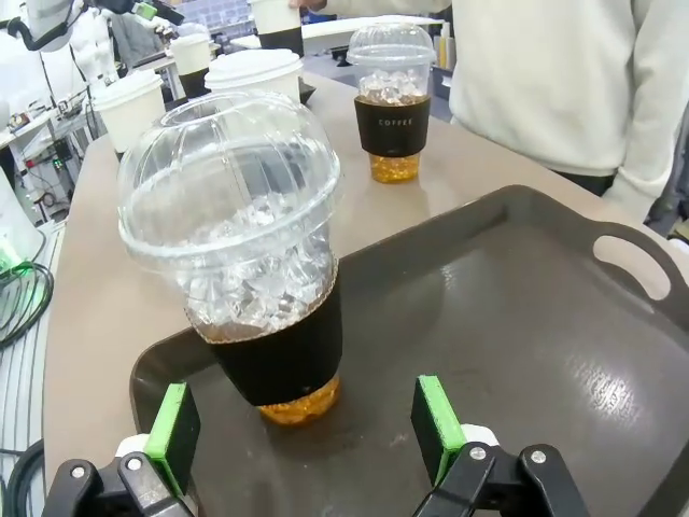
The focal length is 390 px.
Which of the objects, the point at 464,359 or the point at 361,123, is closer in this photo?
the point at 464,359

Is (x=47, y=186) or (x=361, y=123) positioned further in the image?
(x=47, y=186)

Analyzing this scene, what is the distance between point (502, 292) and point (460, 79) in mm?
468

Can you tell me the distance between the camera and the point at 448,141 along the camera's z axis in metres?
0.513

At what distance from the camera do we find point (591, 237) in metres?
0.300

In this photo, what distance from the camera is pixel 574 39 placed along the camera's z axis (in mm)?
391

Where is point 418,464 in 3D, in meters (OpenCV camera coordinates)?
(0.041, 0.110, 0.197)

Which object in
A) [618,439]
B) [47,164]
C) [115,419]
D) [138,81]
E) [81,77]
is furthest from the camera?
[47,164]

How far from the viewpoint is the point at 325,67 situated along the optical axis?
444.7 cm

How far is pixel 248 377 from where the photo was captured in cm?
17.2

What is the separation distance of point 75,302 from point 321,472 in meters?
0.310

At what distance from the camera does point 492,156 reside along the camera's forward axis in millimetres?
469

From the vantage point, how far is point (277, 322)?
154mm

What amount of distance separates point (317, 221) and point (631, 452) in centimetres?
22.8

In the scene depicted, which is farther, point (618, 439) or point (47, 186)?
point (47, 186)

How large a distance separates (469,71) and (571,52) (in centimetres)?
18.3

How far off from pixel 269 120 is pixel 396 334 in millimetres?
185

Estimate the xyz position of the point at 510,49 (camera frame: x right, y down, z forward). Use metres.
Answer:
(0.239, -0.316, 0.468)

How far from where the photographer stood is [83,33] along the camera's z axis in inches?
63.89

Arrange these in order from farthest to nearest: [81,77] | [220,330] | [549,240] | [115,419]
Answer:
[81,77], [549,240], [115,419], [220,330]

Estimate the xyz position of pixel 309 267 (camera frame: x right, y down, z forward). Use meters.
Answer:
(-0.014, 0.000, 0.155)

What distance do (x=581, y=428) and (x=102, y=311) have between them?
40.3 cm

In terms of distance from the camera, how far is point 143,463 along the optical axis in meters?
0.074
